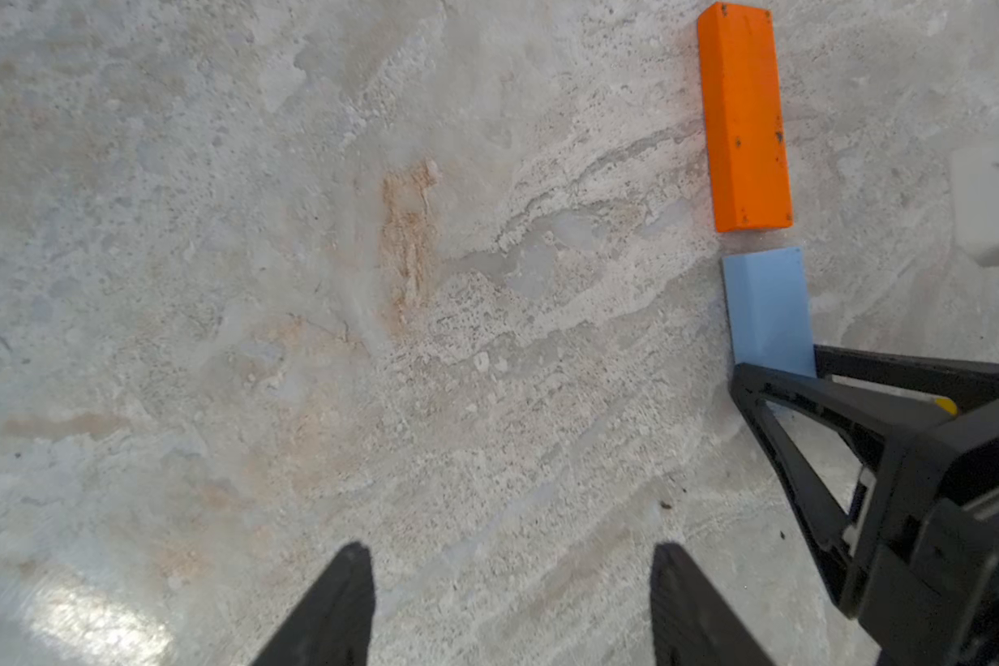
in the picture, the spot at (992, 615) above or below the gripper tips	below
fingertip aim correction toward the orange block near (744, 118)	9.4 centimetres right and 3.4 centimetres up
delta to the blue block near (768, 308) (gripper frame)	10.0 centimetres right, 2.7 centimetres down and 12.1 centimetres forward
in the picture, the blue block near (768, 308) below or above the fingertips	above
